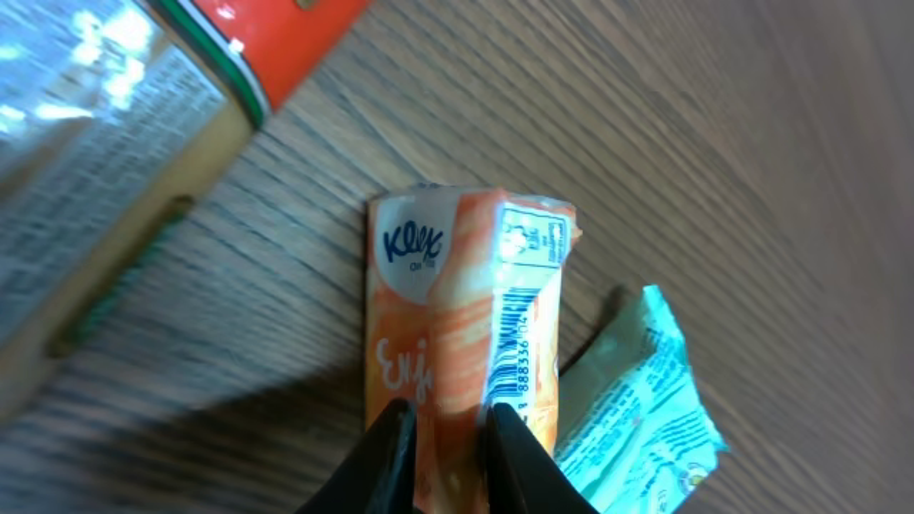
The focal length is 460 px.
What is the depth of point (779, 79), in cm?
28.7
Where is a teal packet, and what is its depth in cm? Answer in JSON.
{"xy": [639, 444], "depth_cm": 16.1}
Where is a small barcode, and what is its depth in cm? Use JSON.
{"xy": [509, 384], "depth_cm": 9.0}
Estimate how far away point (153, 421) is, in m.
0.10
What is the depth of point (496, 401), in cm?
8.8
